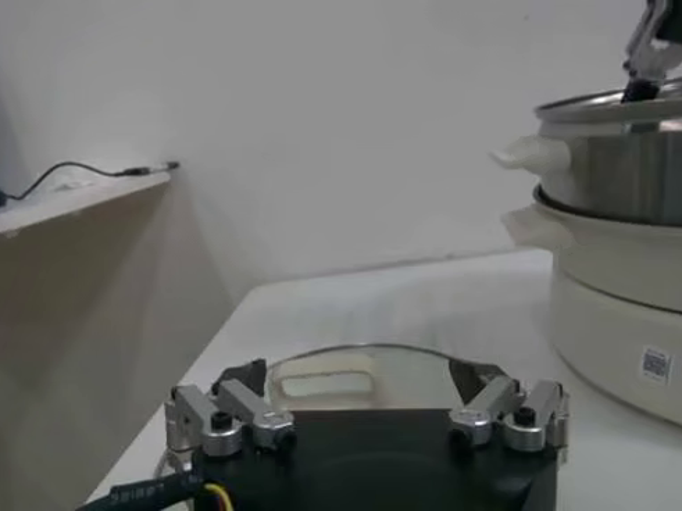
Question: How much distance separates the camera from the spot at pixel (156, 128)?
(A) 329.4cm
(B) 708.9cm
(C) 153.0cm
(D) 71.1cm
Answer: D

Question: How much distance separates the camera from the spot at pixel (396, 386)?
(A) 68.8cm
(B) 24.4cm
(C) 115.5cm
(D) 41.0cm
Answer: D

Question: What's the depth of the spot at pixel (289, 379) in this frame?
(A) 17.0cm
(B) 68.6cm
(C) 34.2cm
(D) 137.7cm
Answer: C

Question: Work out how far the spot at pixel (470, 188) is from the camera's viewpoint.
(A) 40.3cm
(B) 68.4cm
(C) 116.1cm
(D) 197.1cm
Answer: B

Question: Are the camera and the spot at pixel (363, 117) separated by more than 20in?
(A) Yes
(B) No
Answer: A

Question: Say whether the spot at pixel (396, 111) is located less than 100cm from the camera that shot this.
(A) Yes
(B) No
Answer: A

